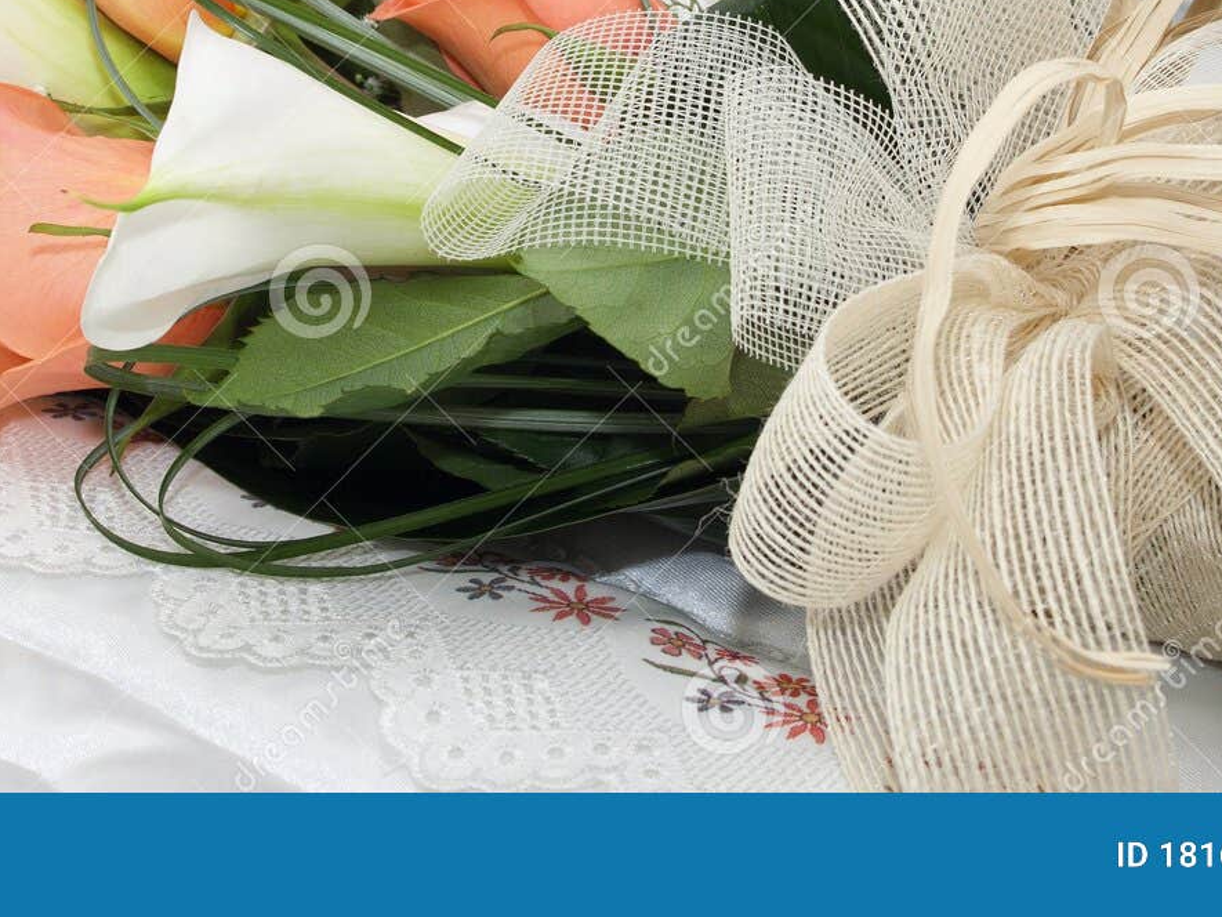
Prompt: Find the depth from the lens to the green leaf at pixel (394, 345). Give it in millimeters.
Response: 500

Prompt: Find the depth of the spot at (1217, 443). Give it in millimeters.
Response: 483

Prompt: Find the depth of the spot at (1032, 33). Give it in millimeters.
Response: 510

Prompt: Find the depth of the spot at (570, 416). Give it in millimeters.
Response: 513

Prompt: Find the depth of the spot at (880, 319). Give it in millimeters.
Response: 489

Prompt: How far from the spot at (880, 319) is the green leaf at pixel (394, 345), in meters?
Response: 0.088

